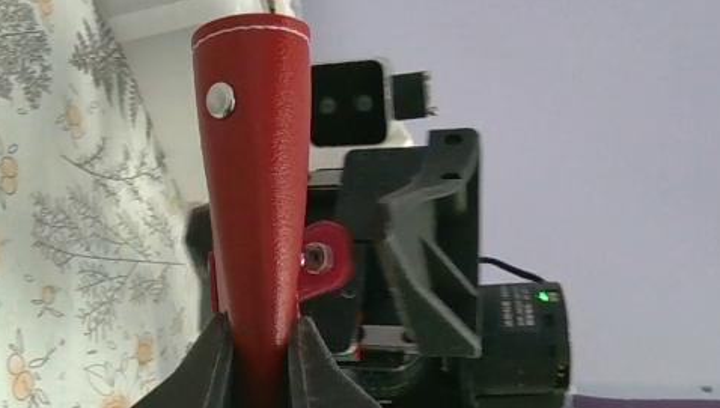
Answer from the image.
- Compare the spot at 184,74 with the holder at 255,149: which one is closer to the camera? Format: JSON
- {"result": "holder at 255,149"}
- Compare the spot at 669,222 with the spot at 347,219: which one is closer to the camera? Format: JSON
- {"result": "spot at 347,219"}
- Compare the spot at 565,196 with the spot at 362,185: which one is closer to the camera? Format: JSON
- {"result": "spot at 362,185"}
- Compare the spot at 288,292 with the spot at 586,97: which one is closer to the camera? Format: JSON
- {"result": "spot at 288,292"}
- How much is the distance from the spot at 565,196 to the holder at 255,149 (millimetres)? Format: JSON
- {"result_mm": 761}
